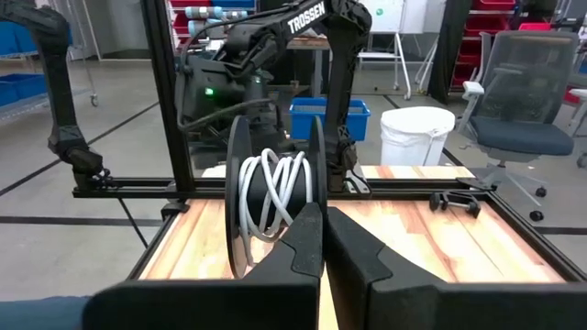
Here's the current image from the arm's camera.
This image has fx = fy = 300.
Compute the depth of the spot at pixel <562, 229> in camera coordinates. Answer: about 178.0 cm
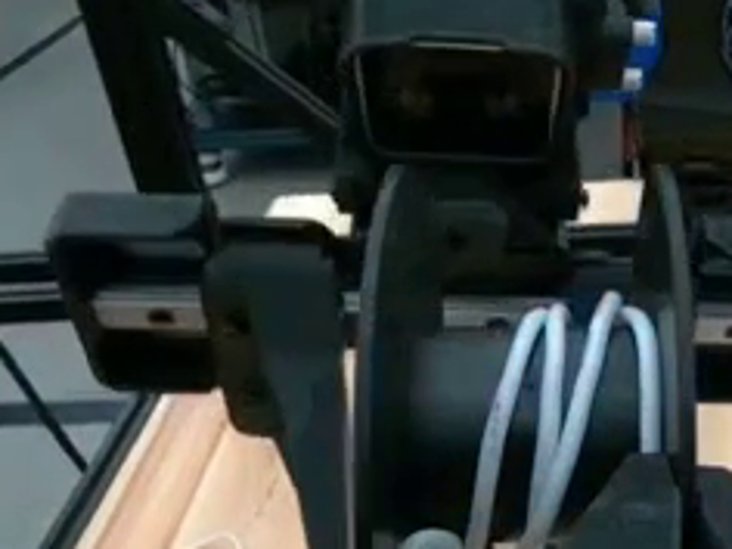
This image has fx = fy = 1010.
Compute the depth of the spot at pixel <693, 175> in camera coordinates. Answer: about 64.0 cm
